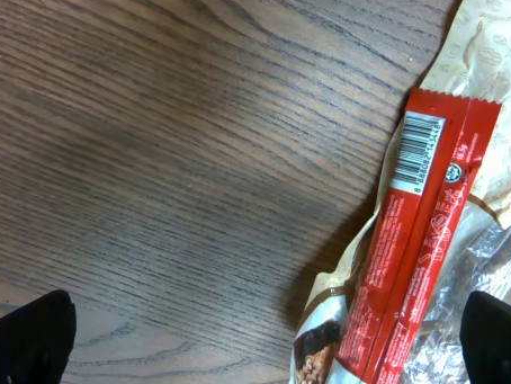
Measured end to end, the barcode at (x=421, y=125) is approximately 32 mm.
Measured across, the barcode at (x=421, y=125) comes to 13 mm.
